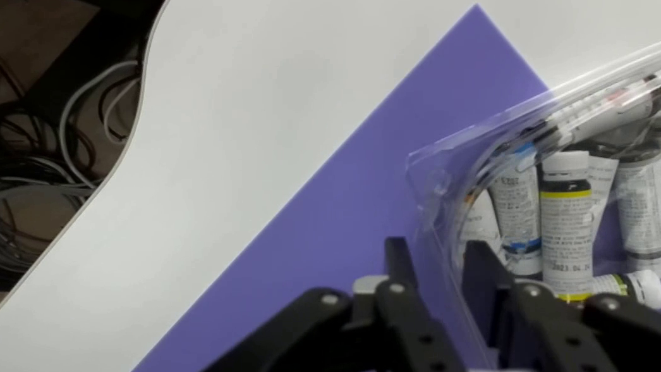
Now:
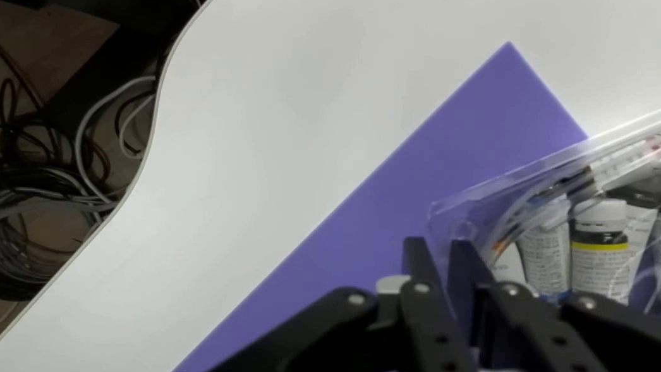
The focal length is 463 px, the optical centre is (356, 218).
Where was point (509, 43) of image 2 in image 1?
[476, 6]
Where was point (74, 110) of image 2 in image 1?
[56, 97]
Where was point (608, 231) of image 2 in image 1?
[572, 179]
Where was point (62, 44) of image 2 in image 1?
[40, 30]
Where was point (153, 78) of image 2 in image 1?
[136, 63]
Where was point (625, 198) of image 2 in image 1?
[589, 150]
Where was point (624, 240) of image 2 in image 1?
[587, 187]
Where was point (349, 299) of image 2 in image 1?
on the gripper
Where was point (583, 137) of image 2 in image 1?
[544, 89]
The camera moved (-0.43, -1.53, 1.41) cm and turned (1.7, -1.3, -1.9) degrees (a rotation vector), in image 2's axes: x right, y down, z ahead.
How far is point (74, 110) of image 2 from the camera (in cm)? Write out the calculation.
Match in image 1: (56, 97)
Lens distortion: small
With the camera's turn undone = (56, 97) rotated by (-1.7, 1.3, 1.9) degrees = (77, 104)
Shift in y = 104 - 110 = -6 px, too small to triangulate
Depth: about 85.6 cm
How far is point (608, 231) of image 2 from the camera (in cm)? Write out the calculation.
Match in image 1: (572, 179)
Lens distortion: small
With the camera's turn undone = (572, 179) rotated by (-1.7, 1.3, 1.9) degrees = (585, 200)
Shift in y = 200 - 231 = -31 px
Pixels from centre = 200 - 218 = -18 px
Depth = (focal length * move down - pixels from centre * move ahead) / shift = (463 * (-1.53) - (-18) * 1.41) / (-31) = (-708.39 - (-25.38)) / (-31) = -683.01 / (-31) = 22.0 cm
